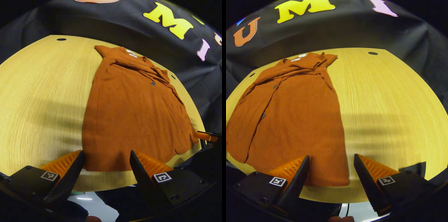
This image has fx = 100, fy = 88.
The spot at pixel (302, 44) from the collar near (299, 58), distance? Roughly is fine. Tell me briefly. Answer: Somewhere around 6 inches.
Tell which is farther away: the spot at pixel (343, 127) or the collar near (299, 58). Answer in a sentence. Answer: I'd go with the collar near (299, 58).
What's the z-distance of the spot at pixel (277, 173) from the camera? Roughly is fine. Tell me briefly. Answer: Somewhere near 3 inches.
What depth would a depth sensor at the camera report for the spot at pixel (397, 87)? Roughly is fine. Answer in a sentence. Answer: Its depth is about 10 inches.
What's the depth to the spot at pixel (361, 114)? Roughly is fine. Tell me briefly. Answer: About 8 inches from the camera.
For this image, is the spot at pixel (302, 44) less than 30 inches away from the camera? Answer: yes
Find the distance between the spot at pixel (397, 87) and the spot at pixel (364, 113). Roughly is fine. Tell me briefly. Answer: 6 inches
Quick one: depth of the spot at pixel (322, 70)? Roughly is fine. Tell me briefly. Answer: 12 inches.
